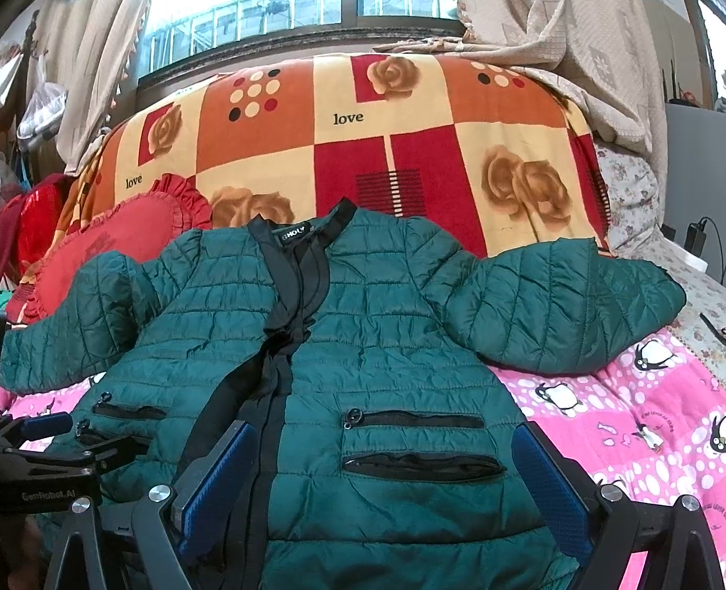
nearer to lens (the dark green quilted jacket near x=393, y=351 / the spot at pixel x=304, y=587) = spot at pixel x=304, y=587
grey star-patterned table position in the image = No grey star-patterned table visible
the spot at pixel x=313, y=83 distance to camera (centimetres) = 55
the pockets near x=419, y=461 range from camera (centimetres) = 19
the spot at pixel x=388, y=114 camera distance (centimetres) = 54
